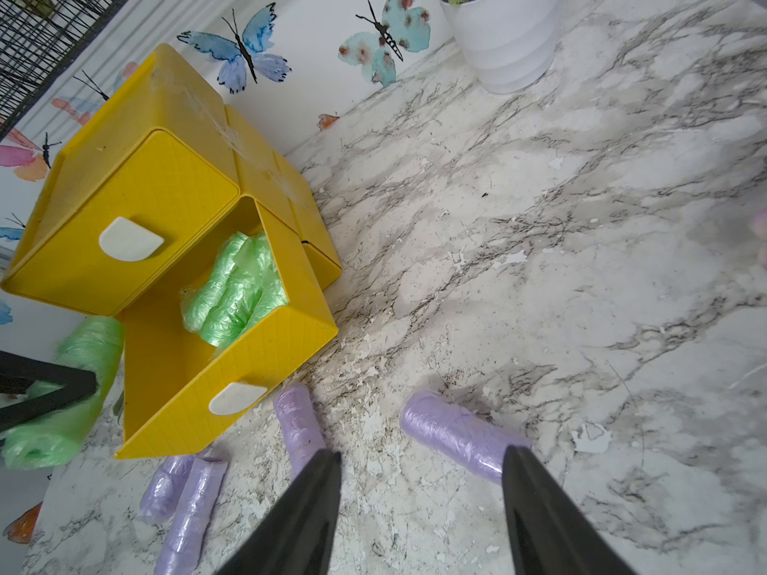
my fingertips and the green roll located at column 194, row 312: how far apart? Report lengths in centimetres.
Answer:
30.7
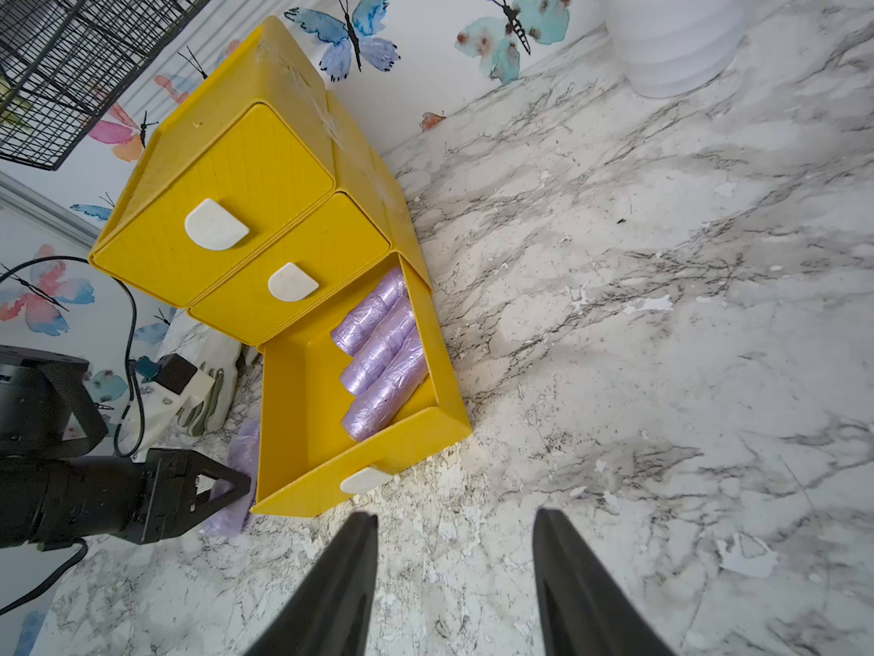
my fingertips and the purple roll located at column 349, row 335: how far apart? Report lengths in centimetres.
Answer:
30.7
